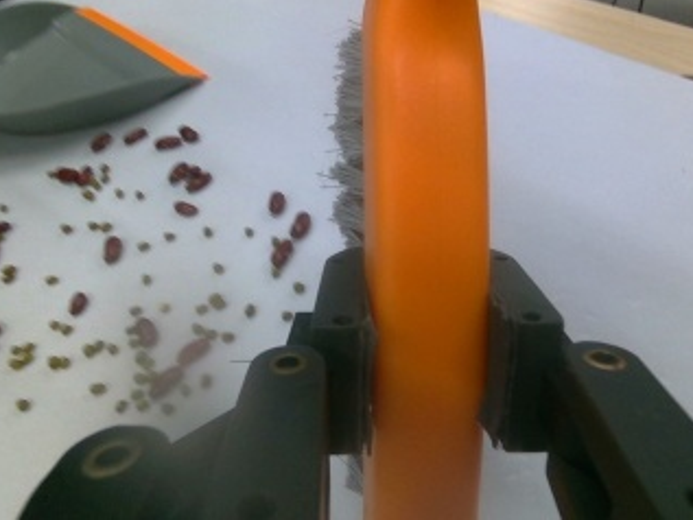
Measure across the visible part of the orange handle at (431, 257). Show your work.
Actual span ≈ 2.2 cm
Edge pixels: (366, 258), (489, 257)
Apparent span = sqrt((489 - 366)^2 + (258 - 257)^2) = 123 px
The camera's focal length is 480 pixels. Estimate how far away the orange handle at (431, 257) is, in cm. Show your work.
Depth = focal length * actual span / apparent span = 480 * 2.2 / 123 = 8.6 cm
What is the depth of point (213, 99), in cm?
32.5
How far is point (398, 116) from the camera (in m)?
0.080
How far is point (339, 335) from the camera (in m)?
0.074
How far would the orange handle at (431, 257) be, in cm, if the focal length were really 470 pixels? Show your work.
Depth = focal length * actual span / apparent span = 470 * 2.2 / 123 = 8.4 cm
